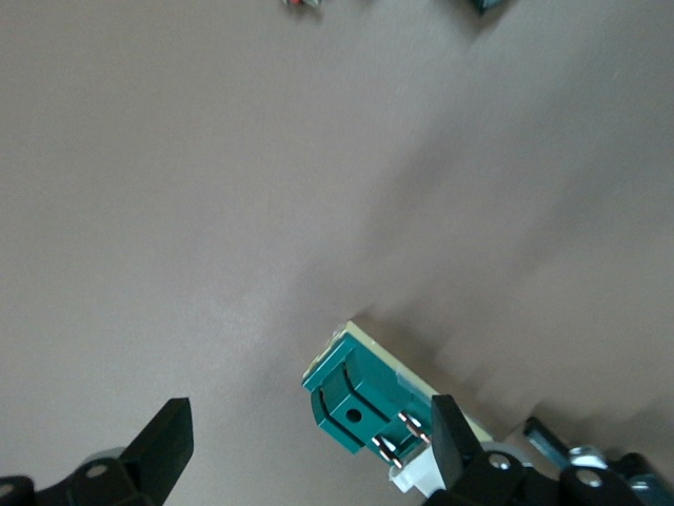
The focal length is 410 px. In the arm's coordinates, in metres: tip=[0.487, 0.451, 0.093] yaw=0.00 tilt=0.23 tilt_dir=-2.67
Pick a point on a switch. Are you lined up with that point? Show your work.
Switch: pixel (353, 395)
Where the gripper would land: (350, 322)
Offset right in the image ≈ 0.008 m
Offset up in the image ≈ -0.026 m
Image right, in the arm's axes = (cos(yaw), sin(yaw)) = (cos(0.00), sin(0.00)) = (1.000, 0.000)
Image up, in the arm's axes = (-sin(yaw), cos(yaw)) = (0.000, 1.000)
Move = offset right × image right + offset up × image up = 0.008 × (1.000, 0.000) + (-0.026) × (0.000, 1.000) = (0.008, -0.026) m
Target = tip + move = (0.487, 0.451) + (0.008, -0.026) = (0.495, 0.425) m
Distance to move = √(0.008² + (-0.026)²) = 0.027 m
Lined up (within 0.02 m)? 0.027 ≥ 0.02, so no
